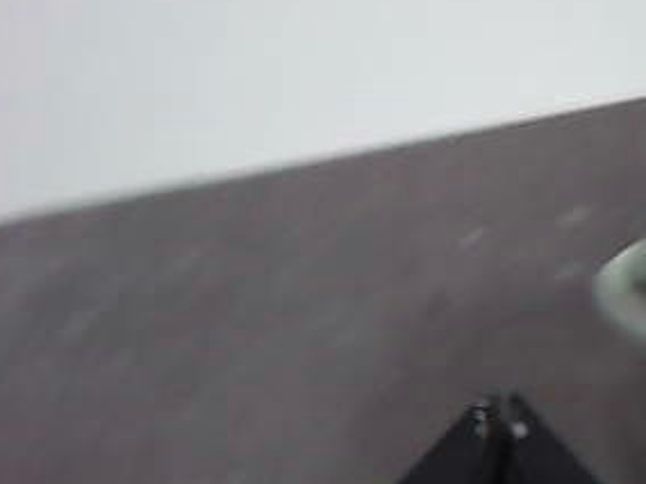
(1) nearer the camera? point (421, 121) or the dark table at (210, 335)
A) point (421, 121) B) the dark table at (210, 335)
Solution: B)
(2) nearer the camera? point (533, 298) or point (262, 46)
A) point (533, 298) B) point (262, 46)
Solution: A)
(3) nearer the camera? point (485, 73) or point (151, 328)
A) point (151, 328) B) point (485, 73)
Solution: A)
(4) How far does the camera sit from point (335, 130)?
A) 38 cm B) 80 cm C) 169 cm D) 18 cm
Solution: B)
